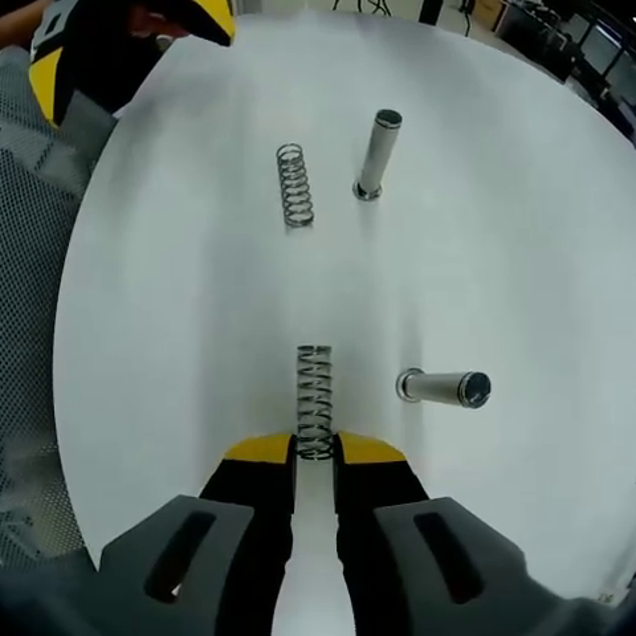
The camera sees the spring at <313, 358> at a depth of 0.128 m.
The spring at <313, 358> measures 0.016 m across.
